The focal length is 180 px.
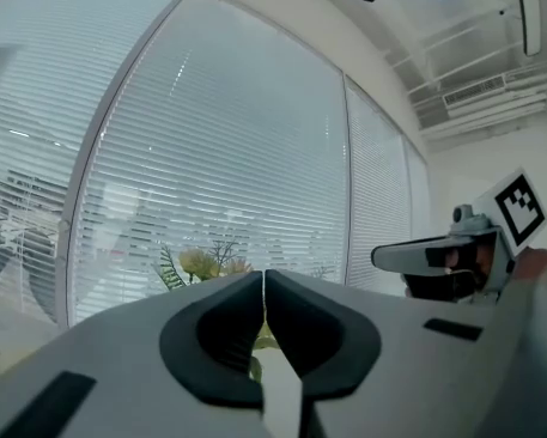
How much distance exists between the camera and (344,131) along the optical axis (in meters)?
0.972

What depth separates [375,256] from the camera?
0.182m

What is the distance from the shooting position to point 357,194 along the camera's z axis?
1.010 meters

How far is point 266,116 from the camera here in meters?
0.674

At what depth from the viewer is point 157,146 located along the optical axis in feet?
1.500

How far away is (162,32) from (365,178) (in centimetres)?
131.9

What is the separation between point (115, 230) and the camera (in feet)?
1.326

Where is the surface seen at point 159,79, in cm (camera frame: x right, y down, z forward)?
(-39.0, -46.3, 43.2)

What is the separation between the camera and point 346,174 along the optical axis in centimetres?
95.8

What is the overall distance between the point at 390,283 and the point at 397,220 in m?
0.507

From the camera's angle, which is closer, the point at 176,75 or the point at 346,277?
the point at 176,75

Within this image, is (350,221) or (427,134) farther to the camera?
(427,134)

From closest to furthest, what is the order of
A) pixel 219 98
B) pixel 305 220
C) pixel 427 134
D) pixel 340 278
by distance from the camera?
pixel 219 98, pixel 305 220, pixel 340 278, pixel 427 134

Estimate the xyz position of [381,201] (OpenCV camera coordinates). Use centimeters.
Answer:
(77.2, -10.4, 119.2)

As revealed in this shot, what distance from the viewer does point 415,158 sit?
1890 millimetres

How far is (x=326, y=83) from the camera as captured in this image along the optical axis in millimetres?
914

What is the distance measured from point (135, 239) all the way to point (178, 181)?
215 millimetres

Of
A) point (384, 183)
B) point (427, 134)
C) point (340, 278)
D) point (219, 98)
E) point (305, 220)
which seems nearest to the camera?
point (219, 98)

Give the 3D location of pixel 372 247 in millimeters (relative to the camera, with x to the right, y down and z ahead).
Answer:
(634, 194, 1096)

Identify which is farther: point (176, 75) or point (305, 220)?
point (305, 220)

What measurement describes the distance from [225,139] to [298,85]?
55.5 cm

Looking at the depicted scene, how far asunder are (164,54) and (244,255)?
0.806 metres

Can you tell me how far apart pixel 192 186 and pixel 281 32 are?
41.90 inches
